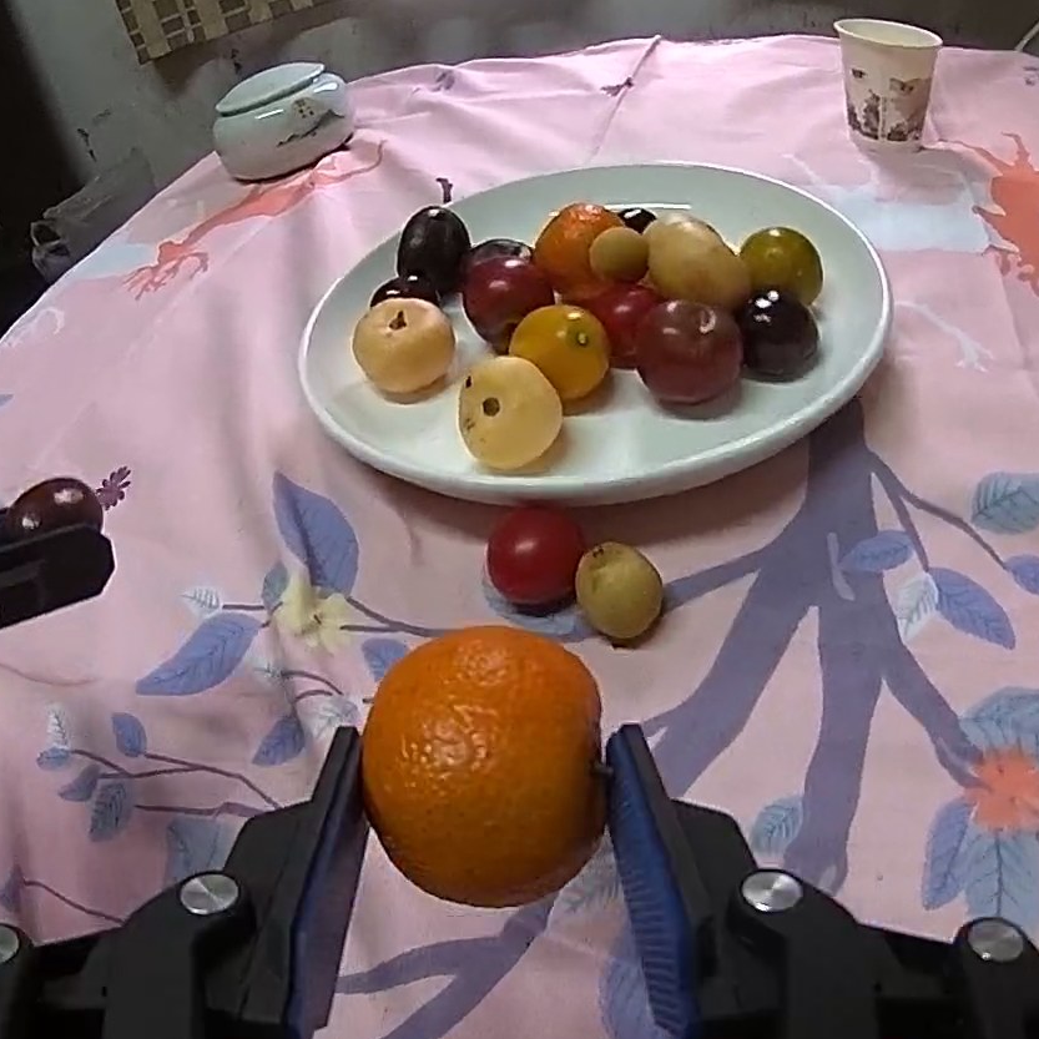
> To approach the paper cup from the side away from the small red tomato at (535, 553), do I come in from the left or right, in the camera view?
right
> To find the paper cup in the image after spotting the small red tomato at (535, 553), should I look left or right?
right
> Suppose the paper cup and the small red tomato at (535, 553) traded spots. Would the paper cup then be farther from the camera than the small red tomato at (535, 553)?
no
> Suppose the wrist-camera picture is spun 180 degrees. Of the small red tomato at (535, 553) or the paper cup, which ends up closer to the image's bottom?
the paper cup
